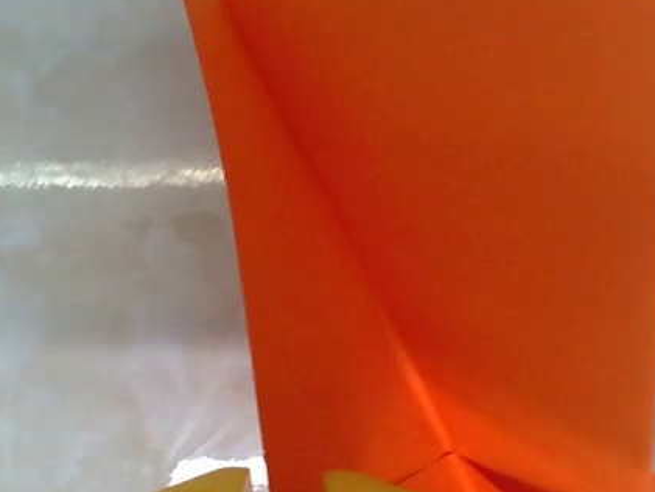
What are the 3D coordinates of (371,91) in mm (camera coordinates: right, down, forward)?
(8, -29, 115)

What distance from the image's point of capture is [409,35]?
11.2 centimetres

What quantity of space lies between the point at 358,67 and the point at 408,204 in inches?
1.08

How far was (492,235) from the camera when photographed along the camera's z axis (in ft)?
0.399

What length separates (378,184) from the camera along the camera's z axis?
0.396ft

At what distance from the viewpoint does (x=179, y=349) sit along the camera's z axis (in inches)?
5.06

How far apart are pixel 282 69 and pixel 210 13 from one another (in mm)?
17

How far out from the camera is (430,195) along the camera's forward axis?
0.395 feet

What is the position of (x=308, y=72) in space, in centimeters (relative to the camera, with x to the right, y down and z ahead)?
(-0.4, -3.2, 11.6)

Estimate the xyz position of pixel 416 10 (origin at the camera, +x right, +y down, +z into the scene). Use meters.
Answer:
(0.015, -0.041, 0.111)

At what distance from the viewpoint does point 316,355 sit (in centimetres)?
11.7

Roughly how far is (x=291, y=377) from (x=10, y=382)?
65 mm

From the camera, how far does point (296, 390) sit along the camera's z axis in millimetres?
113

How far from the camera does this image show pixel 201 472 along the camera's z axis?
0.134 m

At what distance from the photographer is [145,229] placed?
0.124m

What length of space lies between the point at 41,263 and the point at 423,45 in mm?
87
